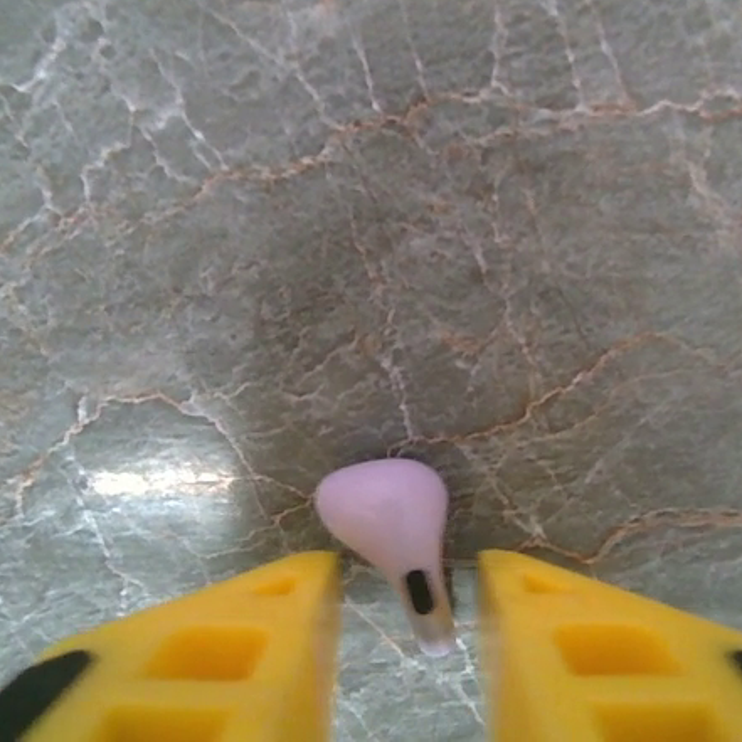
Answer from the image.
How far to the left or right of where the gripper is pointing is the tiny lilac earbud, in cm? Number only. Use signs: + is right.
-0.3

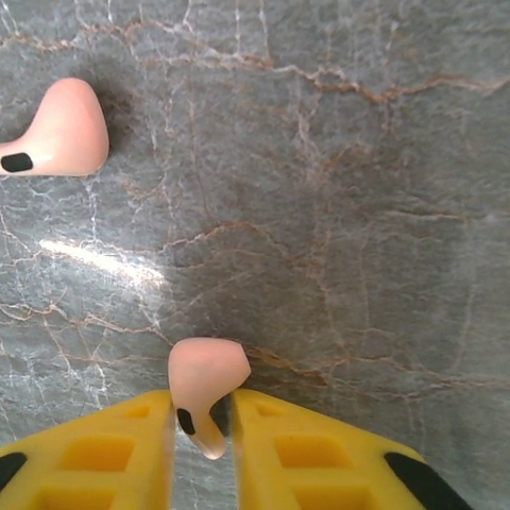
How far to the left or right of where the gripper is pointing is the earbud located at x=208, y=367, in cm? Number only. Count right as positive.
0.1

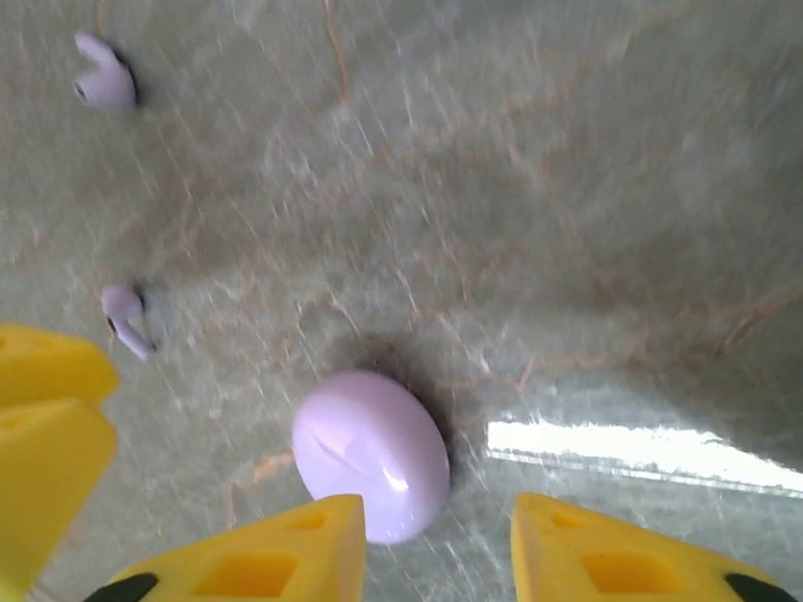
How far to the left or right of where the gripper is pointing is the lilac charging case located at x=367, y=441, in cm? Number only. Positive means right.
-1.8

